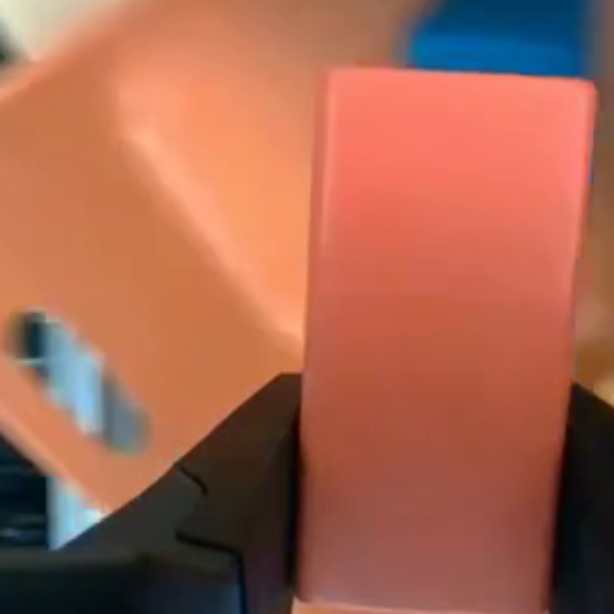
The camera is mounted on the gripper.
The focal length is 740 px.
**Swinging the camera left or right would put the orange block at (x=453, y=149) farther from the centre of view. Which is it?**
left

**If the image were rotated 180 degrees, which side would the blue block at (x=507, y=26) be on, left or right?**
left

